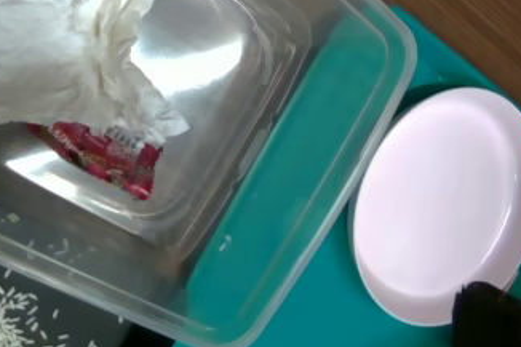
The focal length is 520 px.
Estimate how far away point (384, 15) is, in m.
0.25
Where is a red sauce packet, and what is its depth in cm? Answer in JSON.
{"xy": [112, 155], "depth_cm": 27.5}
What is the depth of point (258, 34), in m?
0.34
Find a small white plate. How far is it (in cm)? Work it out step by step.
Position in the image: (446, 207)
Opposite edges: (394, 315), (503, 97)
Apparent span = √((503 − 394)² + (315 − 97)²) = 244 px
Real span ≈ 18.8 cm
Distance = focal length × real span ÷ apparent span = 520 × 18.8 ÷ 244 = 40.1 cm
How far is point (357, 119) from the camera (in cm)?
26.7
